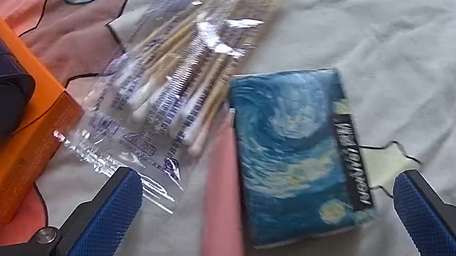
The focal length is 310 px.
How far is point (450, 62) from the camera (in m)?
0.150
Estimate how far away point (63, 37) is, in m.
0.147
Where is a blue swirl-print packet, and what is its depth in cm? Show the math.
Position in the image: (302, 156)
Edge pixels: (239, 164), (360, 149)
Size in the image = √((360 − 239)² + (164 − 149)²) = 122 px
Physical size ≈ 4.4 cm
Distance from the camera = focal length × physical size ÷ size in the image = 310 × 4.4 ÷ 122 = 11.2 cm
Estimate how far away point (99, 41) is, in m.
0.146
